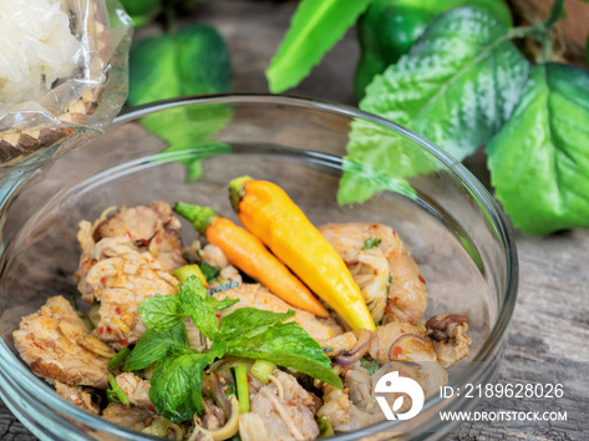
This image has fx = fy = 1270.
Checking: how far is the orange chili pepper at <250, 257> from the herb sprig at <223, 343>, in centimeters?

6.2 cm

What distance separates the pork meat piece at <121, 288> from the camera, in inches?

16.0 in

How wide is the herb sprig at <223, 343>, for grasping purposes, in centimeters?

3.9 cm

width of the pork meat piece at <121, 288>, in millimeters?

32 mm

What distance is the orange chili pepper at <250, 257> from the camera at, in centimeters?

43.5 cm

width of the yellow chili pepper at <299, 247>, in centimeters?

1.6 cm

